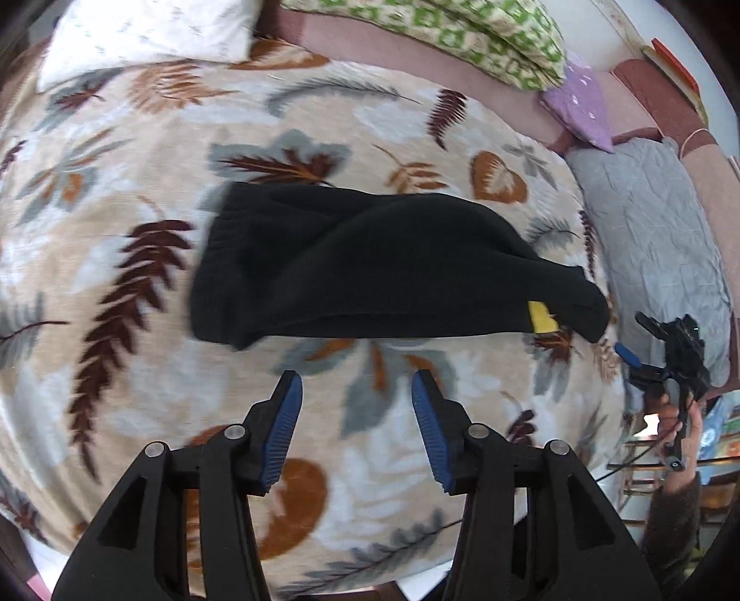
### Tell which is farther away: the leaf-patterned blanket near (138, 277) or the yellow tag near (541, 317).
The yellow tag.

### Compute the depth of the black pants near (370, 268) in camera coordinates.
Approximately 19.3 centimeters.

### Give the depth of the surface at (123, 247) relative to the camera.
Approximately 16.9 centimeters.

